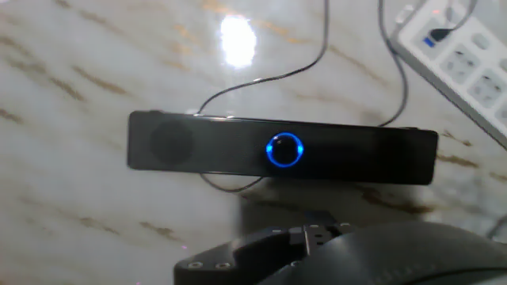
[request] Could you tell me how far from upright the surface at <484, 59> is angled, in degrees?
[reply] 84 degrees
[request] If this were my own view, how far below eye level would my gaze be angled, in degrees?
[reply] 81 degrees
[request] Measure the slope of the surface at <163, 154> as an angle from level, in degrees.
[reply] 8 degrees
